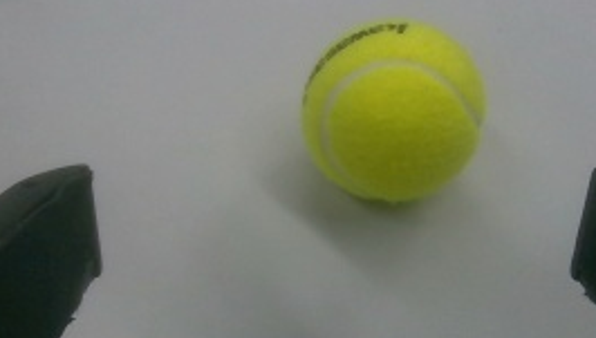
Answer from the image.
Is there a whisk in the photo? No, there is no whisk in the photo.
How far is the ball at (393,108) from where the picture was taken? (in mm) That's 156 mm.
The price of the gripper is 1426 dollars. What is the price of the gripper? 1426 dollars
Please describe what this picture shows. A yellow-green tennis ball rests on a plain pale grey surface, with dark gripper fingers at the left and right edges.
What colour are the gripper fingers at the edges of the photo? The gripper fingers are a dark grey or black.
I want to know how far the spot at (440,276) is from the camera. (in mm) I'd estimate 185 mm.
